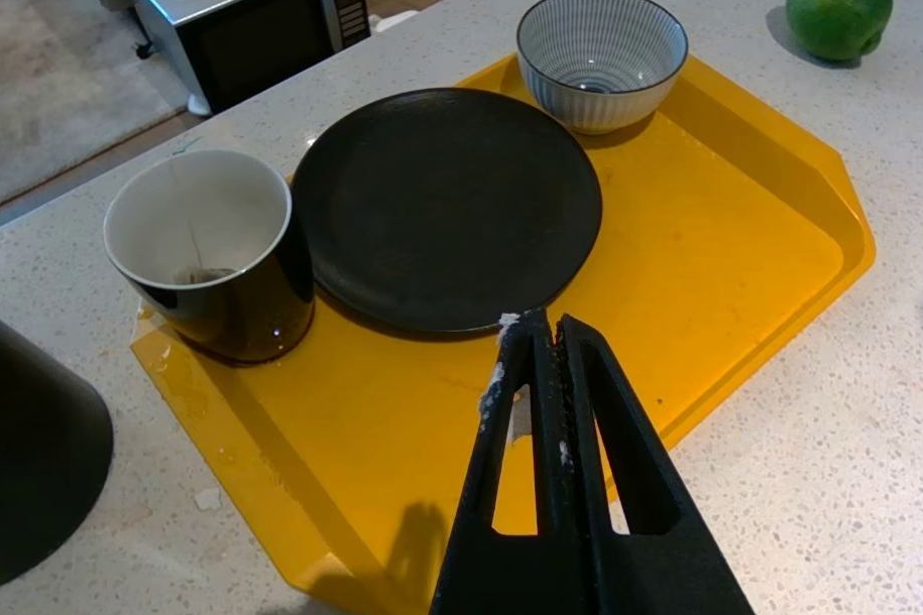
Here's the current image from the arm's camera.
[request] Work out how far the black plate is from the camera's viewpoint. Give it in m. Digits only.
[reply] 0.438
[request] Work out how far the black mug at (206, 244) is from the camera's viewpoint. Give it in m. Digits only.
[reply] 0.376
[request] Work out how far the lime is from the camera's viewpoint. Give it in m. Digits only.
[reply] 0.498
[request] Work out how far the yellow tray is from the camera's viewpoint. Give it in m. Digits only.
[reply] 0.370
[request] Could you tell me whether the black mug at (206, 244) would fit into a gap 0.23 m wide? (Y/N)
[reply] Y
